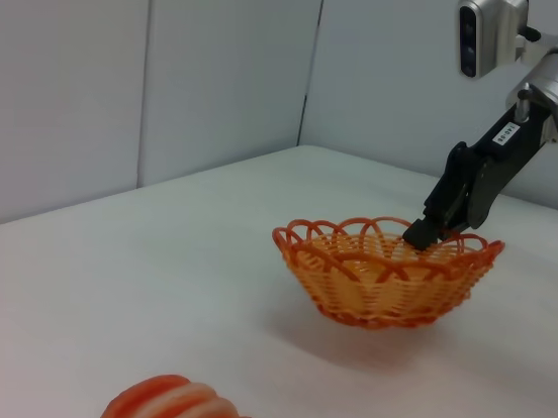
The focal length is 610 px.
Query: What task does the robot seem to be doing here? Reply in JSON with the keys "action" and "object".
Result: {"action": "holding up or moving", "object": "orange woven basket"}
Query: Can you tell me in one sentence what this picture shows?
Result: A black robot gripper holds an orange woven basket by its rim over a white table, with a rounded reddish-orange object partly visible at the bottom edge and pale panels behind.
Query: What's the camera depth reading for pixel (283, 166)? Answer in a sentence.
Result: I'd say 0.818 m.
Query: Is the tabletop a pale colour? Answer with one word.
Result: Yes
